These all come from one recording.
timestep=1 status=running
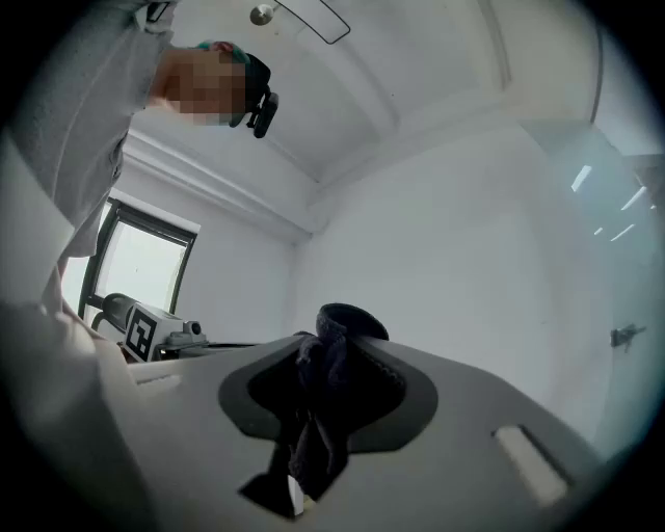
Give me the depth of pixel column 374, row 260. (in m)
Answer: 1.14 m
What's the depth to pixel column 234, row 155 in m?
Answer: 1.43 m
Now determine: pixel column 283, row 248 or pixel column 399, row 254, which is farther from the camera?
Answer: pixel column 283, row 248
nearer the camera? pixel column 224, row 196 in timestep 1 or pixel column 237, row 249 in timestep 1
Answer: pixel column 224, row 196 in timestep 1
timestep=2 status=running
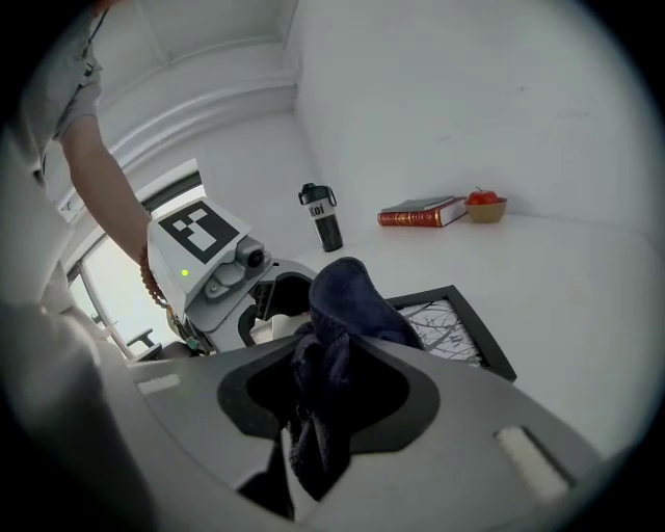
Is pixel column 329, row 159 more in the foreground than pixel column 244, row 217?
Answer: yes
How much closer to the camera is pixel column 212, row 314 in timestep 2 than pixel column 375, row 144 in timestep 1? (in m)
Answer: 1.56 m
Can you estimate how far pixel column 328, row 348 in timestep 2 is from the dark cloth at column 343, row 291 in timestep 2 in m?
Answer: 0.04 m
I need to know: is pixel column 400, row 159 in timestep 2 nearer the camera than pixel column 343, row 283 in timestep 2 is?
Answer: no
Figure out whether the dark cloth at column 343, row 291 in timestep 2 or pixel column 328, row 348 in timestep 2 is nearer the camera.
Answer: pixel column 328, row 348 in timestep 2
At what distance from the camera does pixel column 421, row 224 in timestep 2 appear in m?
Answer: 0.43 m
